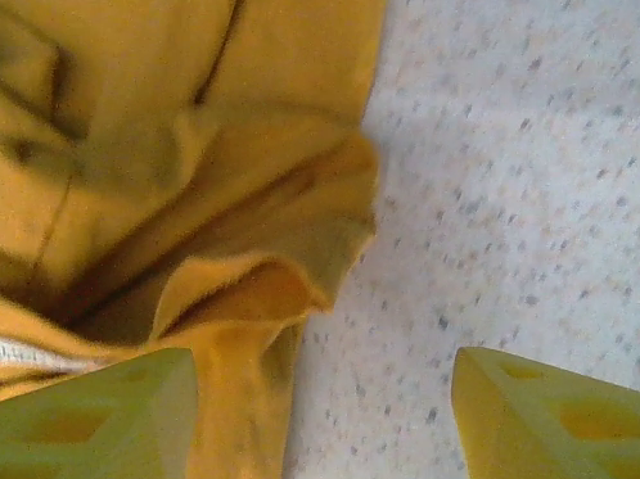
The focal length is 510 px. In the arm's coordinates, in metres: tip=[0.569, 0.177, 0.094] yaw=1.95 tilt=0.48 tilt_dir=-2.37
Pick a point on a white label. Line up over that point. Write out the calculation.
White label: at (12, 349)
Going straight down, the gripper lands at: (366, 283)
Offset right in the image: about -0.084 m
Offset up in the image: about -0.008 m
Image right, in the arm's axes = (cos(yaw), sin(yaw)) = (cos(1.95), sin(1.95)) = (-0.370, 0.929)
Image up, in the arm's axes = (-sin(yaw), cos(yaw)) = (-0.929, -0.370)
Move = offset right * image right + offset up * image up = -0.084 * (-0.370, 0.929) + (-0.008) * (-0.929, -0.370) = (0.039, -0.075) m
Target = tip + move = (0.569, 0.177) + (0.039, -0.075) = (0.608, 0.102) m
Distance to move = sqrt(0.039^2 + (-0.075)^2) = 0.085 m
Lined up already (within 0.02 m)? 0.085 >= 0.02, so no
